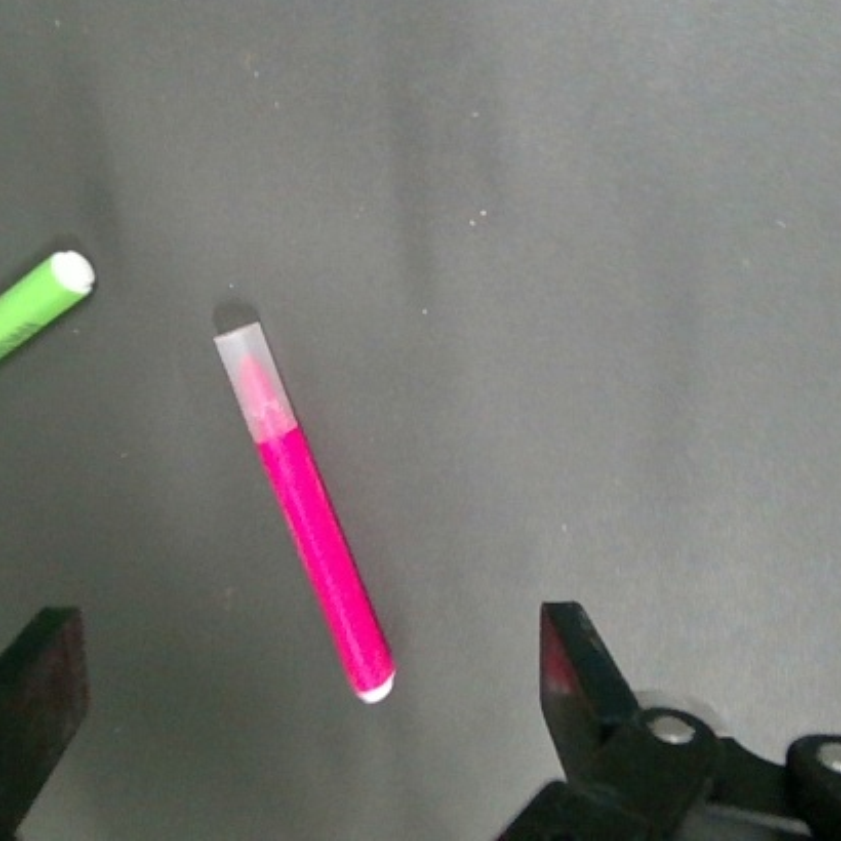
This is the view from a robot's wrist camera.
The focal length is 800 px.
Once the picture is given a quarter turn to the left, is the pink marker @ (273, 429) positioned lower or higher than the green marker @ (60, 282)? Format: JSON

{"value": "higher"}

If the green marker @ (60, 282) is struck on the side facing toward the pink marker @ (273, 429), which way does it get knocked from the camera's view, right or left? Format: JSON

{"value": "left"}

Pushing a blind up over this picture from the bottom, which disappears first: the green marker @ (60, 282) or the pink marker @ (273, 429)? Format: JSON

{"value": "the pink marker"}

